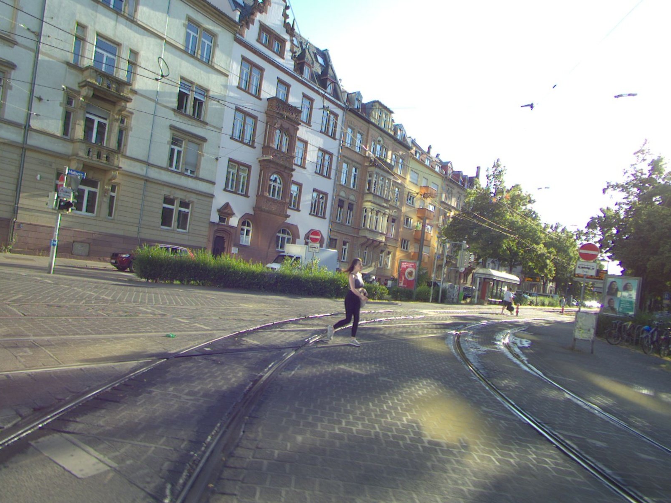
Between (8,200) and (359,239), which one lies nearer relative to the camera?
(8,200)

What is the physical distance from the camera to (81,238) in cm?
2313

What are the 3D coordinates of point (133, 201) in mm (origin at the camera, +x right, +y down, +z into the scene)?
(-12670, -3012, 25510)

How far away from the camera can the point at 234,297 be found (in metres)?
15.4

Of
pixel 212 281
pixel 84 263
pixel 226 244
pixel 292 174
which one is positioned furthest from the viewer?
pixel 292 174

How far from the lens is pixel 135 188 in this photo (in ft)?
83.8

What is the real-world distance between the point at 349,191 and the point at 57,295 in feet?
117

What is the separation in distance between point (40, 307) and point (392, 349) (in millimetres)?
7298

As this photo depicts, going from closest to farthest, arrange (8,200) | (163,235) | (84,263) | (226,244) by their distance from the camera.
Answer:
(8,200)
(84,263)
(163,235)
(226,244)

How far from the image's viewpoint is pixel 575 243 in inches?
1437

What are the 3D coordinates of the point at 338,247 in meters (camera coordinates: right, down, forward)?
(0.22, -0.42, 42.80)

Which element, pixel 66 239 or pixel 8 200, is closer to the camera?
pixel 8 200

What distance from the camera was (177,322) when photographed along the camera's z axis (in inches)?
335

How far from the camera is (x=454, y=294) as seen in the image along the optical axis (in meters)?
33.2

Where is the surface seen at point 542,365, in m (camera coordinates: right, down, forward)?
(4.93, 2.62, 10.09)

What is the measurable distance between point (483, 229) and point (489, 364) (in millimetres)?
42983

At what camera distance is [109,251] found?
2444cm

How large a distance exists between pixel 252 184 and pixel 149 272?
17389 mm

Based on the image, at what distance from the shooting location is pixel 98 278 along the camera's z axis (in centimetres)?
1643

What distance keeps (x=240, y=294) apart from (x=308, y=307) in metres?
3.46

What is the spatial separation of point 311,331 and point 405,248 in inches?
1799

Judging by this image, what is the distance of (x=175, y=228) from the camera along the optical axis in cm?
2811

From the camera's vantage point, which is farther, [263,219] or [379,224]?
[379,224]
